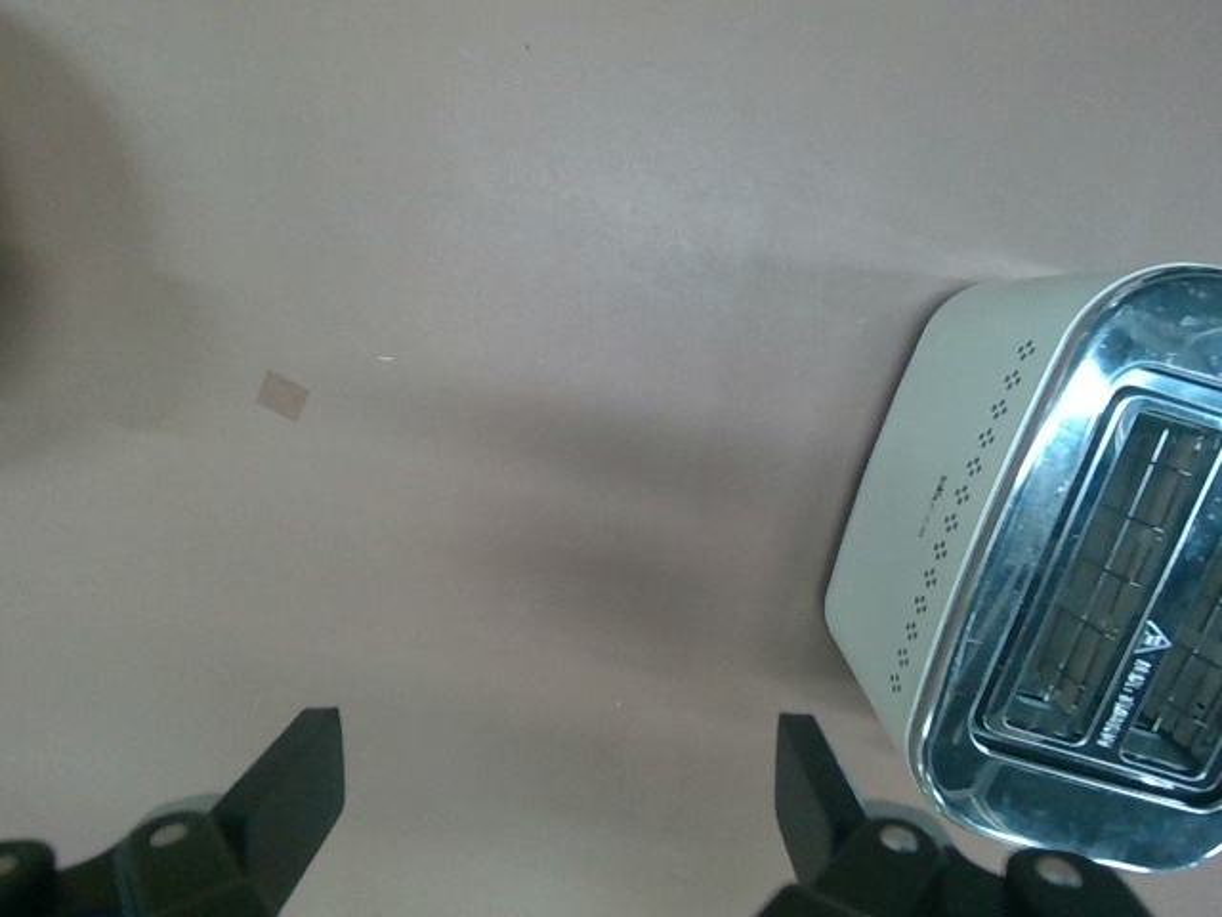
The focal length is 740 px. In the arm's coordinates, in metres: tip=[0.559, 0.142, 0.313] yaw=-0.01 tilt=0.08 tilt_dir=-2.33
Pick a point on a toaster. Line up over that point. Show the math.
Toaster: at (1024, 591)
Spot straight below the gripper: (619, 470)
Error right in the image ≈ 0.168 m
Error up in the image ≈ -0.015 m
Image right, in the arm's axes = (cos(yaw), sin(yaw)) = (cos(-0.01), sin(-0.01)) = (1.000, -0.010)
Image up, in the arm's axes = (-sin(yaw), cos(yaw)) = (0.010, 1.000)
Move = error right × image right + error up × image up = 0.168 × (1.000, -0.010) + (-0.015) × (0.010, 1.000) = (0.168, -0.017) m
Target = tip + move = (0.559, 0.142) + (0.168, -0.017) = (0.727, 0.125) m
Length of the move = √(0.168² + (-0.017)²) = 0.169 m
Lined up to begin with (within 0.02 m)? 0.169 ≥ 0.02, so no
